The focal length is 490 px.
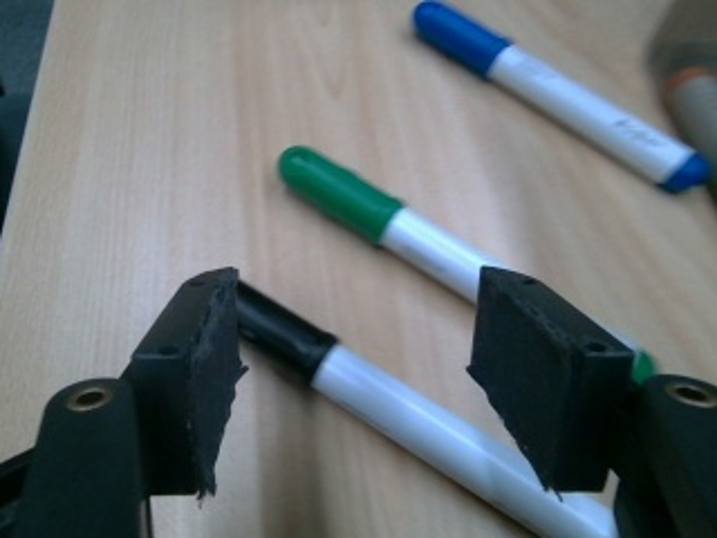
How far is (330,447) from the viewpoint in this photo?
0.137 meters

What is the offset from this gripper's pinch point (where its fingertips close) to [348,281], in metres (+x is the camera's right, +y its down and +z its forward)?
(-0.002, -0.002, 0.051)

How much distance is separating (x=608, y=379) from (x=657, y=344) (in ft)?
0.374

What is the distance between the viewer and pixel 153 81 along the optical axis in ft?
0.651

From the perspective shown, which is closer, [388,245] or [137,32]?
[388,245]

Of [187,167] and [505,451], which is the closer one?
[505,451]

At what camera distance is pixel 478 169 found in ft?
0.639

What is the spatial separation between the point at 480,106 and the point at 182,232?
13.5 cm

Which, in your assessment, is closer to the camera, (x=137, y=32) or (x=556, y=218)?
(x=556, y=218)

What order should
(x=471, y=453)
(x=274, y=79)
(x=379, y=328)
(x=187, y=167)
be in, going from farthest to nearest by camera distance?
(x=274, y=79), (x=187, y=167), (x=379, y=328), (x=471, y=453)

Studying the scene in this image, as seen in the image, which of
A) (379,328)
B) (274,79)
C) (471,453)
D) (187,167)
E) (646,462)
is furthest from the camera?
(274,79)

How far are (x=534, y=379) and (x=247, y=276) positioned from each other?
10.4 cm

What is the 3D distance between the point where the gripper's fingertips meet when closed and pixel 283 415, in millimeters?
49

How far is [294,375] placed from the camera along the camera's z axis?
0.145m

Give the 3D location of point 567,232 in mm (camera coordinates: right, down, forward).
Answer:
(76, -14, 185)

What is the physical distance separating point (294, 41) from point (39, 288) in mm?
151

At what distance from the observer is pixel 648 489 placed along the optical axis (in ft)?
0.219

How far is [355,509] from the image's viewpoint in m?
0.131

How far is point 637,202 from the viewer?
0.196 meters

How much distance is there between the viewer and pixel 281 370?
14.6 cm

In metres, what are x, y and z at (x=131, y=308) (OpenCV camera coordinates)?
(-0.073, 0.013, 0.149)

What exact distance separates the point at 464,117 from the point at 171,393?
178 millimetres

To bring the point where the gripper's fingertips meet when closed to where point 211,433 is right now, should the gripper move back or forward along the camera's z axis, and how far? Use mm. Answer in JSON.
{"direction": "back", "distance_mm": 36}

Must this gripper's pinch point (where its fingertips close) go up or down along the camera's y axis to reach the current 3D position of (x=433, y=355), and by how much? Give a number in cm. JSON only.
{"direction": "down", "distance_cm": 2.0}

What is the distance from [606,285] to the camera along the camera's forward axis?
0.175 meters

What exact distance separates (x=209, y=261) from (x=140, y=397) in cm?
9.9

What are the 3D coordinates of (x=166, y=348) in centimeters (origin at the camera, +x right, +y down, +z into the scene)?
(-2.8, 1.1, 6.8)
